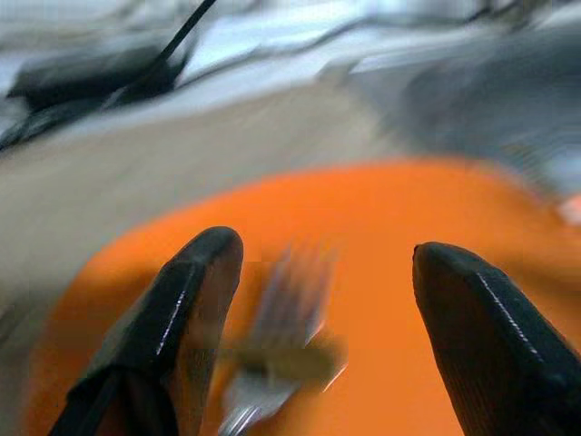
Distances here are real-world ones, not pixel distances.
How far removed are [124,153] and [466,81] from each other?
35.5 cm

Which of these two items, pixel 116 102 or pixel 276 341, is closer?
pixel 276 341

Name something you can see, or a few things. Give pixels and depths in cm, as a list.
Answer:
- fork (272, 335): 14.9 cm

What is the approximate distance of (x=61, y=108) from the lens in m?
0.316

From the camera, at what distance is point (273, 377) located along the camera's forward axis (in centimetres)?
13.7

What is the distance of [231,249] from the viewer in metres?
0.097

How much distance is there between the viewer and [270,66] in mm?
377

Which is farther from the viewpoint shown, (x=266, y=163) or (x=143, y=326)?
(x=266, y=163)

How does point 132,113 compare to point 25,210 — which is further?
point 132,113

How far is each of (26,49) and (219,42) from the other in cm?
17.7

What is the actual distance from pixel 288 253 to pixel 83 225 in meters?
0.127

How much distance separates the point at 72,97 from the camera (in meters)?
0.318

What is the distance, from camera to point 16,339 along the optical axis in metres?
0.160

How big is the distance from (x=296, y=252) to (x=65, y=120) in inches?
9.84

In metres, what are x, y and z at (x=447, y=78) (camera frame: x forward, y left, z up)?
(0.388, -0.162, 0.151)

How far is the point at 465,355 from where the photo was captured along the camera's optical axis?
74mm

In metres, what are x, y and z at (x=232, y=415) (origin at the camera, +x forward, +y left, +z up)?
(0.128, 0.021, -0.068)

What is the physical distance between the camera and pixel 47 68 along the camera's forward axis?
0.328 m
